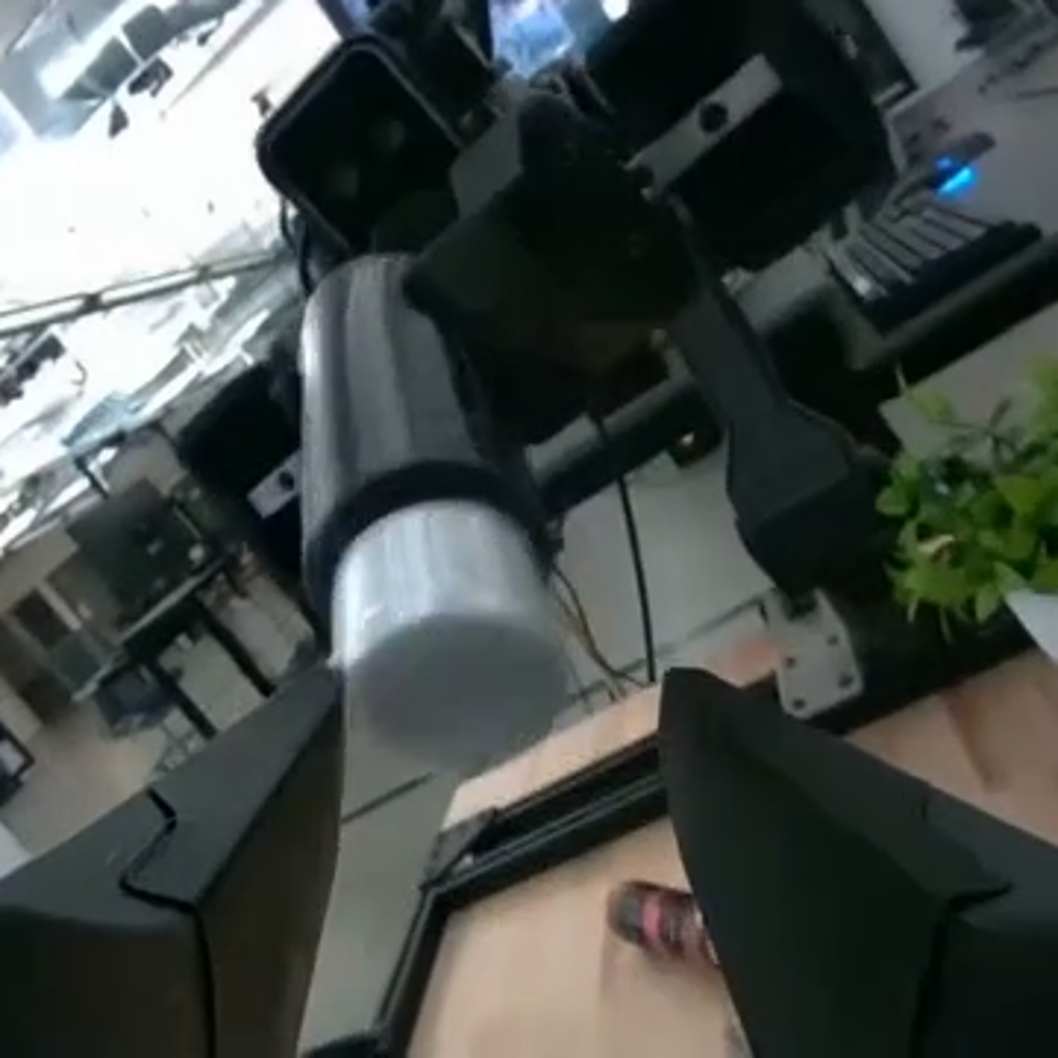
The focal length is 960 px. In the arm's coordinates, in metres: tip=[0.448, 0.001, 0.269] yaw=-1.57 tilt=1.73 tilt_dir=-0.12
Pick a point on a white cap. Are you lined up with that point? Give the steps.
White cap: pixel (427, 603)
Going straight down, the gripper lands at: (507, 703)
Gap right in the image ≈ 0.000 m
Gap up in the image ≈ -0.006 m, after correcting for the viewing angle (in raw pixels, the point is above the landing spot)
Image right, in the arm's axes = (cos(yaw), sin(yaw)) = (cos(-1.57), sin(-1.57)) = (0.001, -1.000)
Image up, in the arm's axes = (-sin(yaw), cos(yaw)) = (1.000, 0.001)
Move = gap right · image right + gap up · image up = 0.000 · (0.001, -1.000) + (-0.006) · (1.000, 0.001) = (-0.006, 0.000) m
New position = tip + move = (0.448, 0.001) + (-0.006, 0.000) = (0.442, 0.001) m
Distance to move = √((-0.006)² + 0.000²) = 0.006 m
Lined up (within 0.02 m)? 0.006 < 0.02, so yes
